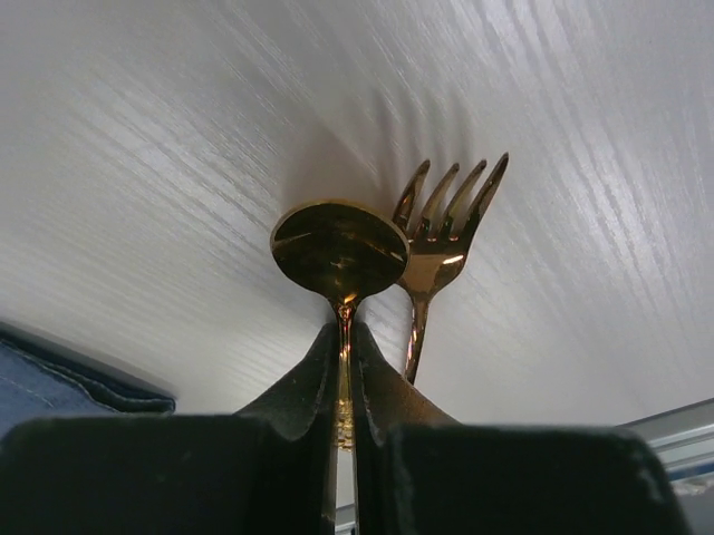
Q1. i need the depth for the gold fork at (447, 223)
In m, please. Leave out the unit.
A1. 0.115

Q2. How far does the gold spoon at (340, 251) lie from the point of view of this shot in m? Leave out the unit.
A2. 0.115

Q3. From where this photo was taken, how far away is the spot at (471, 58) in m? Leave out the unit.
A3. 0.088

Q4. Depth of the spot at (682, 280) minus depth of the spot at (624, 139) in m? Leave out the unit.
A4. 0.039

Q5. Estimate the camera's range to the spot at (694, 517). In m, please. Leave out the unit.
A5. 0.315

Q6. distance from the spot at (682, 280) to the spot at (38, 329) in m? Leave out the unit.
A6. 0.212

